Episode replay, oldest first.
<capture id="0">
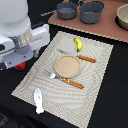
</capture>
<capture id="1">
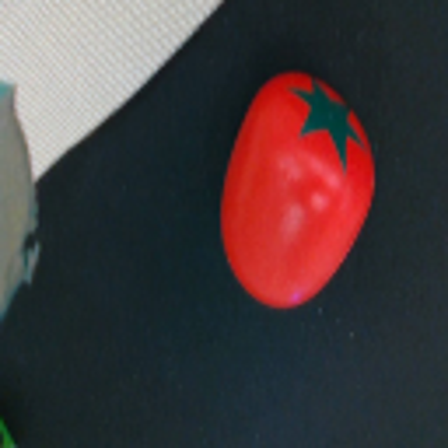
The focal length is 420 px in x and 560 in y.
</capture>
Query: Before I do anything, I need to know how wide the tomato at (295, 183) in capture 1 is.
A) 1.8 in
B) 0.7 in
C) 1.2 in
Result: A
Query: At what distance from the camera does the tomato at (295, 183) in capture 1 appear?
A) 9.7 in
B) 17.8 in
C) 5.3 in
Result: C
